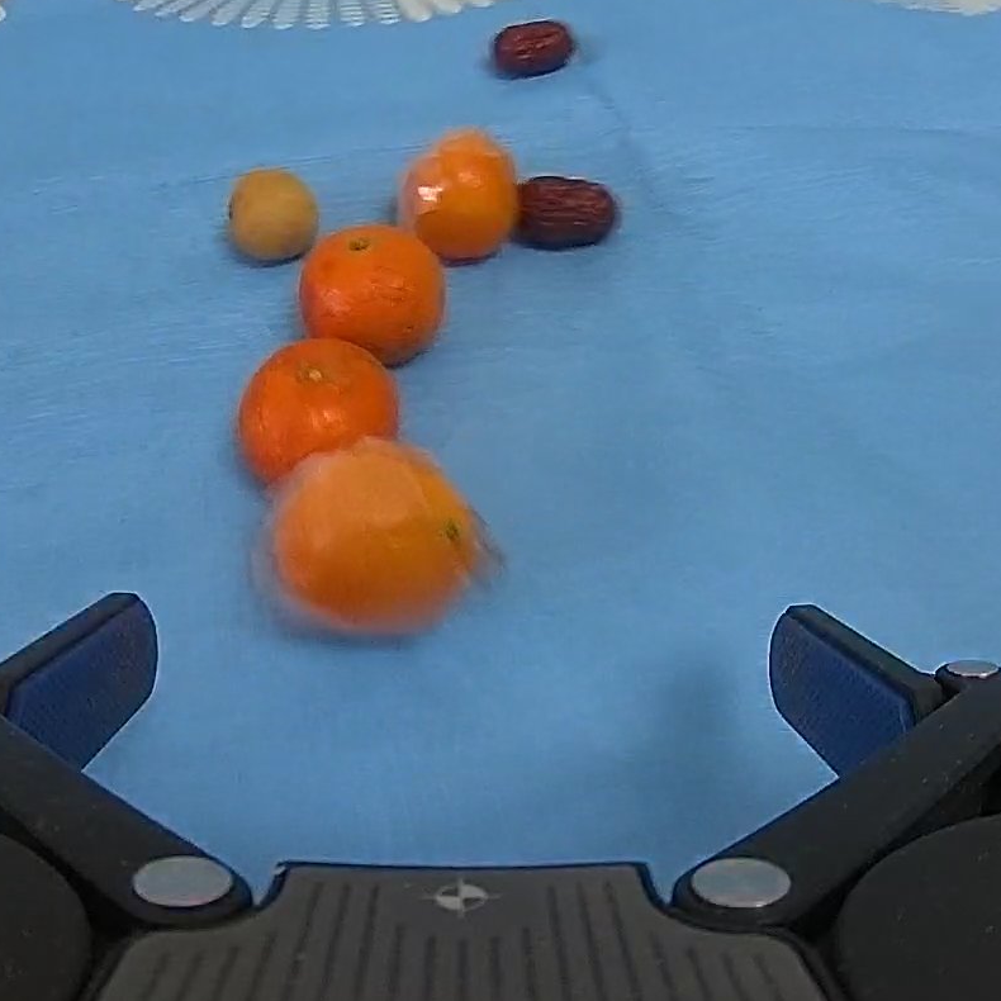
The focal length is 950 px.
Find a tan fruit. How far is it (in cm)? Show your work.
Position in the image: (271, 213)
Edge pixels: (228, 216), (317, 216)
Size in the image = 317 − 228 = 89 px
Actual size ≈ 2.6 cm
Depth = focal length × actual size / size in the image = 950 × 2.6 / 89 = 27.8 cm
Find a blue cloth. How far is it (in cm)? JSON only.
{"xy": [919, 345], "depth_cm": 24.4}
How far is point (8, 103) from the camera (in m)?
0.34
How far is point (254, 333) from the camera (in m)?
0.25
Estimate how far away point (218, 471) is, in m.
0.21
